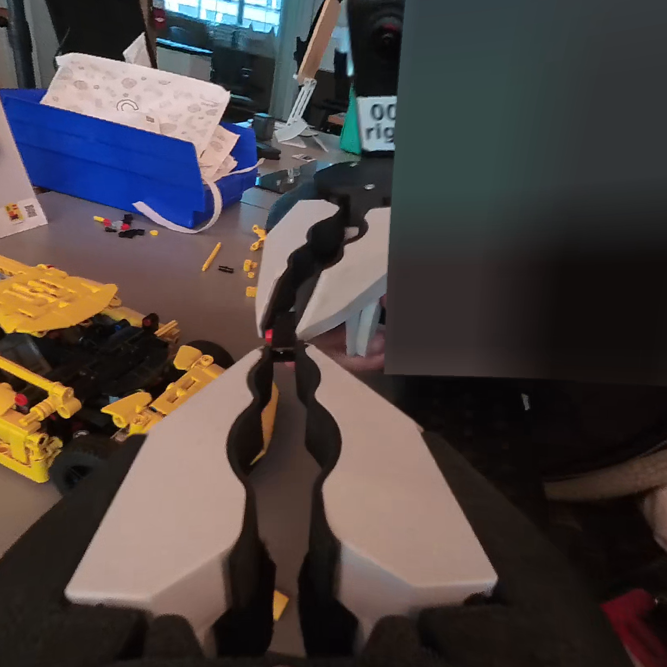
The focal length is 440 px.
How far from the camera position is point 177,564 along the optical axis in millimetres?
61

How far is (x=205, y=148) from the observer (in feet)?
1.936

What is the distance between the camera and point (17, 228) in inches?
17.78

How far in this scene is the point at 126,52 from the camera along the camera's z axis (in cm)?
65.0

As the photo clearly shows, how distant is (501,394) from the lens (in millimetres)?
355

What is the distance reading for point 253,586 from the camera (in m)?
0.180

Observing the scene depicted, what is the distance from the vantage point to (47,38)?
3835mm

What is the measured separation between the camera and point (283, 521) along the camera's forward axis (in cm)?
22.3

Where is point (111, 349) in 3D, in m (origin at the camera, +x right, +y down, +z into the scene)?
(-0.130, 0.011, 0.243)

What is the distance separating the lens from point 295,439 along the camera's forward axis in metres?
0.280

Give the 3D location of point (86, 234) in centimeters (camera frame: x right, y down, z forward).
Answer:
(-28.1, -10.7, 48.6)
